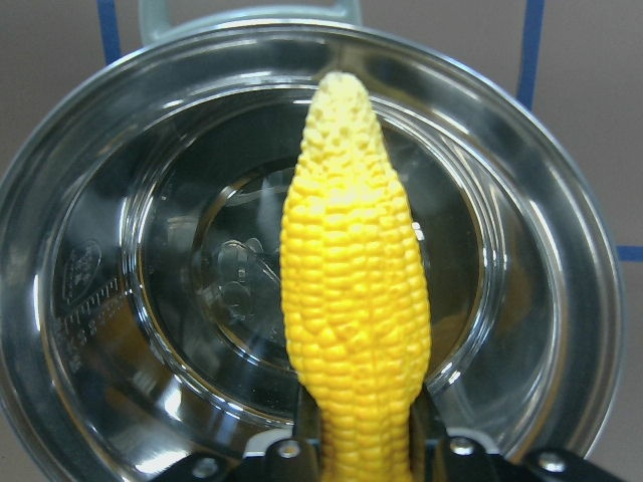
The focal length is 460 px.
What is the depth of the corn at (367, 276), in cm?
13.1
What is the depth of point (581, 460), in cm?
10.6
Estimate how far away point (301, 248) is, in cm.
12.6
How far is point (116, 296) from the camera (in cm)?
24.1
